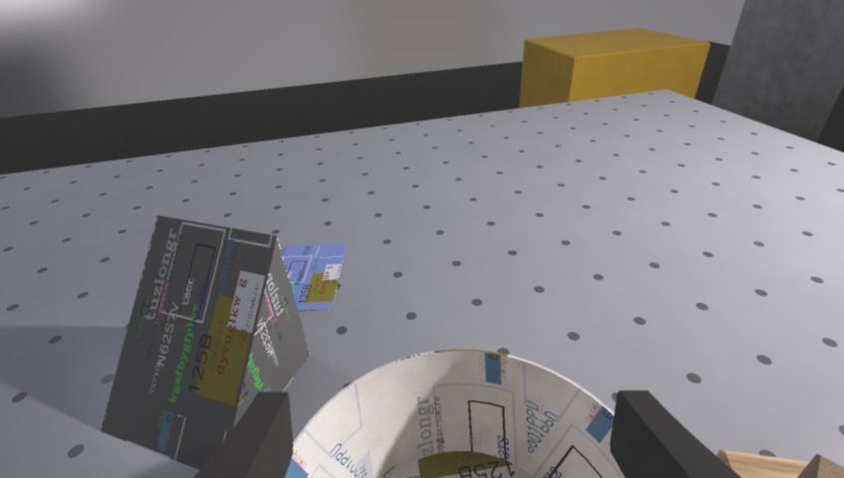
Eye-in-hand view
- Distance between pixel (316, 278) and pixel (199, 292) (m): 0.115
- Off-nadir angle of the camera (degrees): 56
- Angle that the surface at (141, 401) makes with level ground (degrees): 48
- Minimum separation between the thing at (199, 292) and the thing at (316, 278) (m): 0.024
